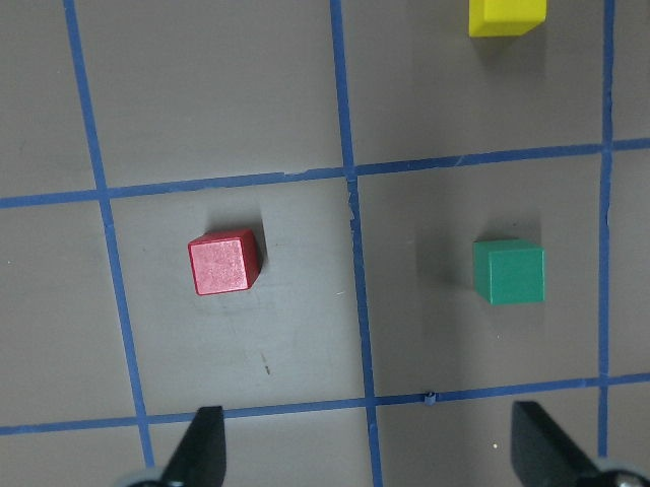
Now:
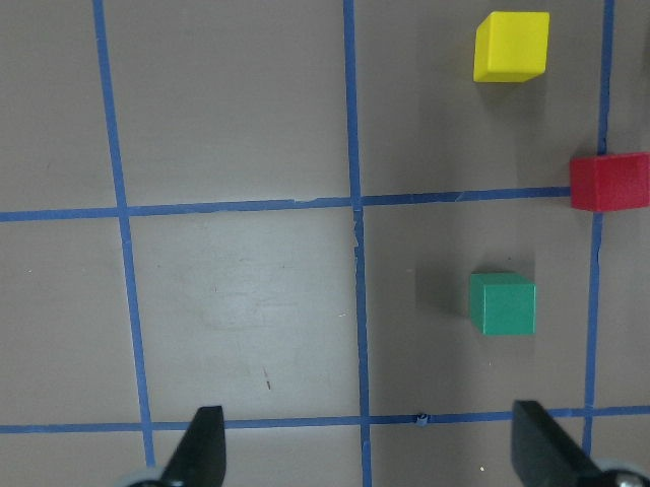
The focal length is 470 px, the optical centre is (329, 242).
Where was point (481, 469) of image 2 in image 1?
[494, 446]
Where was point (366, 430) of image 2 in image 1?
[372, 412]
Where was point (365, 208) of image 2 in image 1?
[359, 178]
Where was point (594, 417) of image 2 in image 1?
[610, 386]
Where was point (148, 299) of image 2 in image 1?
[136, 286]
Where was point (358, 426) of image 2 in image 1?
[363, 408]
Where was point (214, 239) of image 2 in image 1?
[202, 219]
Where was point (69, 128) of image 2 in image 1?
[40, 107]
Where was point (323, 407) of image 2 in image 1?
[325, 390]
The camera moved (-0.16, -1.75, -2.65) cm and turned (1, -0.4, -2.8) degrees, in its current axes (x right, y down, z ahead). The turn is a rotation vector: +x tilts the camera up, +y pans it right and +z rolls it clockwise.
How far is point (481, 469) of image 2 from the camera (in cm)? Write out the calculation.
In image 1: (494, 446)
Lens distortion: small
Corrected for the turn = (494, 446) rotated by (-1, 0.4, 2.8) degrees = (489, 464)
Parallax in x = 489 - 481 = 8 px, too small to triangulate
Estimated depth ~ 52.1 cm
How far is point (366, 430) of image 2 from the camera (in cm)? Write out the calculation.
In image 1: (372, 412)
Lens distortion: small
Corrected for the turn = (372, 412) rotated by (-1, 0.4, 2.8) degrees = (367, 423)
Parallax in y = 423 - 430 = -7 px, too small to triangulate
Estimated depth ~ 51.7 cm
